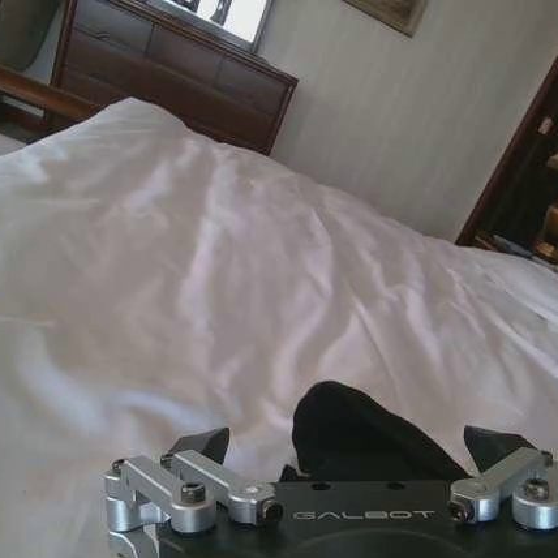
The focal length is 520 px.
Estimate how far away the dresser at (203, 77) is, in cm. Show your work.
Actual size ≈ 112.0 cm
Edges: (62, 34), (288, 103)
Apparent size = √((288 - 62)² + (103 - 34)²) = 236 px
Depth = focal length · actual size / apparent size = 520 · 112.0 / 236 = 246.8 cm
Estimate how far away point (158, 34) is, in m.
2.488
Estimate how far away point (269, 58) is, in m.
3.041
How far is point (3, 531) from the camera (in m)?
0.217
